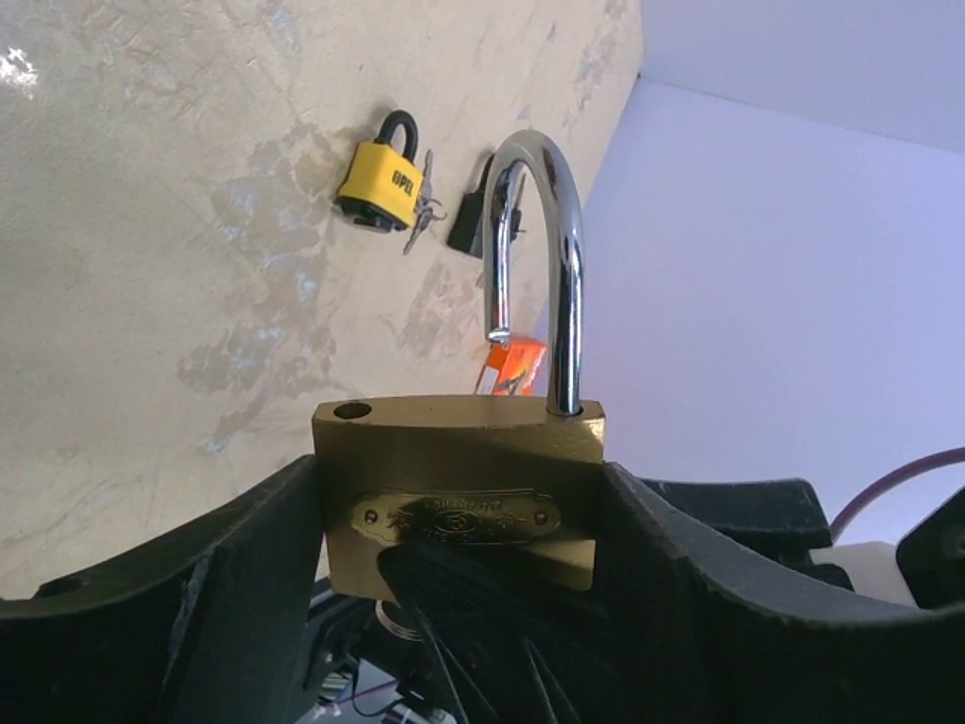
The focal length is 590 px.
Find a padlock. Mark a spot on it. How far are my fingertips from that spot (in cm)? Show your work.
Where the fingertips would meet: pixel (459, 464), depth ≈ 14.8 cm
Padlock: pixel (377, 196), depth ≈ 32.4 cm
Forward = object depth - fingertip depth = 32.4 - 14.8 = 17.6 cm
Right of the fingertips ≈ -5.5 cm
Down from the fingertips ≈ -11.8 cm
Total distance = sqrt(forward^2 + right^2 + down^2) = sqrt(17.6^2 + (-5.5)^2 + (-11.8)^2) = 21.9 cm
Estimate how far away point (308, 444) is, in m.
0.408
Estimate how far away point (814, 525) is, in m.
0.167
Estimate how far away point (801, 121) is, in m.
0.811
